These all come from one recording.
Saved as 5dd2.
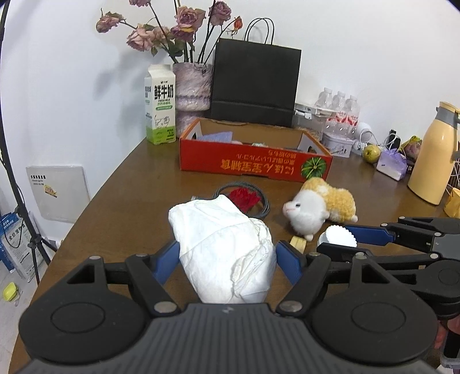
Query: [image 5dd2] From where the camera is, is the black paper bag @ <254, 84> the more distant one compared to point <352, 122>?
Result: no
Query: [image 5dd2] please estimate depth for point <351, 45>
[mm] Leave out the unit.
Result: 569
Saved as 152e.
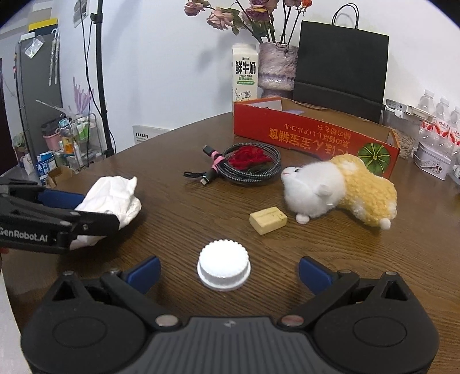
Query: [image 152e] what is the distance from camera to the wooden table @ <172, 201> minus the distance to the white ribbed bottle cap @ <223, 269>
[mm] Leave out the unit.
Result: 91
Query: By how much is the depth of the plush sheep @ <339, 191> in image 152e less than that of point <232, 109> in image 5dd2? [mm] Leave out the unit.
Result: 405
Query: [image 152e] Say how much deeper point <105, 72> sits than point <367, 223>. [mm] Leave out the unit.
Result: 849
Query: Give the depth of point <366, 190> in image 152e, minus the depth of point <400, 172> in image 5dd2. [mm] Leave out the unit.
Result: -348
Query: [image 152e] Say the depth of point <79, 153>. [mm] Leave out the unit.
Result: 1325
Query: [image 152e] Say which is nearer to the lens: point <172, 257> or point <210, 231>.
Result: point <172, 257>
